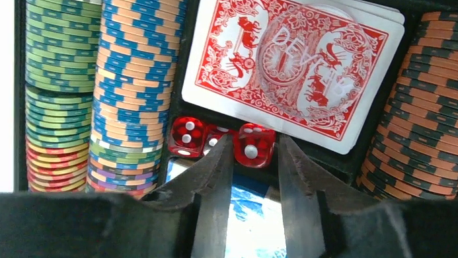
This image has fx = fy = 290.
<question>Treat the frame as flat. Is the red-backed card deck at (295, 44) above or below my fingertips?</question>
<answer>above</answer>
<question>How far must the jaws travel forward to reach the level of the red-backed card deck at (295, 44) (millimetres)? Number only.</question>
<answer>28</answer>
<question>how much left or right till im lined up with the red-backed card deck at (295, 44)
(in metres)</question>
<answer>right 0.019</answer>
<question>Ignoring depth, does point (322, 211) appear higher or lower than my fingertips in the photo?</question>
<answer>lower</answer>
